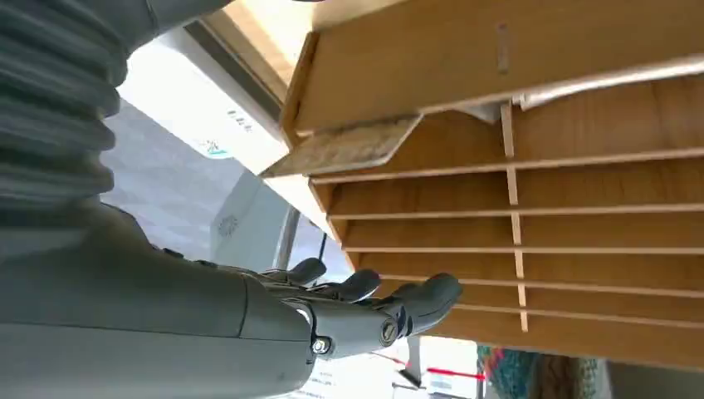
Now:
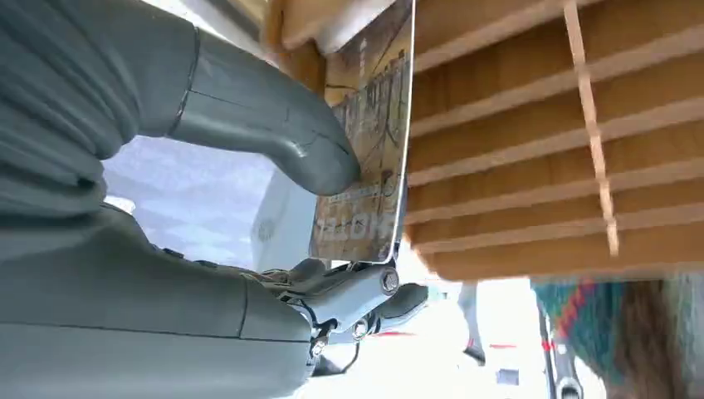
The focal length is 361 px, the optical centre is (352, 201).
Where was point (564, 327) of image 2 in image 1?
[490, 366]
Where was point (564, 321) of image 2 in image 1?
[492, 361]
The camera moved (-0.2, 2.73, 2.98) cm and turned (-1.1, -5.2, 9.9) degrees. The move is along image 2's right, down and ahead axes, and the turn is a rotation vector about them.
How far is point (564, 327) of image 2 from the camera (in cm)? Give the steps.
In image 1: (490, 366)
Lens distortion: small
Without the rotation = (490, 366) rotated by (1.1, 5.2, -9.9) degrees = (555, 335)
Shift in x = 555 - 564 = -9 px, too small to triangulate
Depth by eye ≈ 68.9 cm
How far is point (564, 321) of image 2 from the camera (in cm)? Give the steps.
In image 1: (492, 361)
Lens distortion: small
Without the rotation = (492, 361) rotated by (1.1, 5.2, -9.9) degrees = (556, 329)
Shift in x = 556 - 564 = -8 px, too small to triangulate
Depth by eye ≈ 68.9 cm
